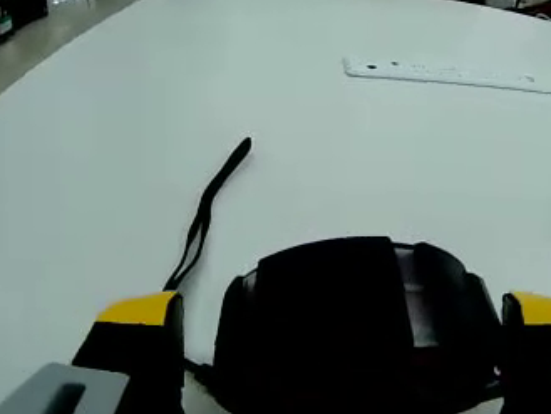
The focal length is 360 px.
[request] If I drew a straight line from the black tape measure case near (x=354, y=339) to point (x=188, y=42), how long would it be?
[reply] 0.456 meters.
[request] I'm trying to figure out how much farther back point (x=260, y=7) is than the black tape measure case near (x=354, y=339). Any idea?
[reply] 0.507 meters.
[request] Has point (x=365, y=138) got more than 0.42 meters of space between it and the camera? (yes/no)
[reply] No.
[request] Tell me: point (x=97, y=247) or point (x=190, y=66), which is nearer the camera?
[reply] Point (x=97, y=247).
